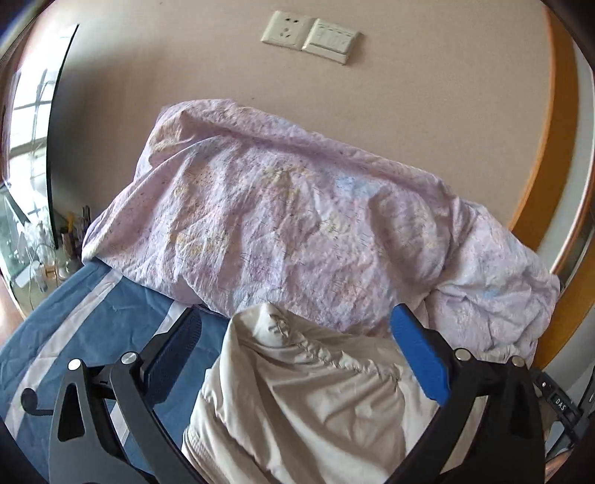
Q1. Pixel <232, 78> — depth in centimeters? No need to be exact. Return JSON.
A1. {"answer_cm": 36}

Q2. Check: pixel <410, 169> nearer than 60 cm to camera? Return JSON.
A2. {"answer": true}

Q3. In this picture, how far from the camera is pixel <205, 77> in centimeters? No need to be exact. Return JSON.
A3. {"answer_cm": 36}

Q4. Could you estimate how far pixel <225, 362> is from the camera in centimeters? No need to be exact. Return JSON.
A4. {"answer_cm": 16}

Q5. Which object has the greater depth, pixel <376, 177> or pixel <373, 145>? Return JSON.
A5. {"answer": "pixel <373, 145>"}

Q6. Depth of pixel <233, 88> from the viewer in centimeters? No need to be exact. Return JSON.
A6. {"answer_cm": 37}

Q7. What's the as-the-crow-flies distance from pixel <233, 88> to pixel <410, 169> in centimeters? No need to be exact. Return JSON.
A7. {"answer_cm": 36}

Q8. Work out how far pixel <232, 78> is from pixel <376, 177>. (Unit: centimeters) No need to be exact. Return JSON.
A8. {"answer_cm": 34}

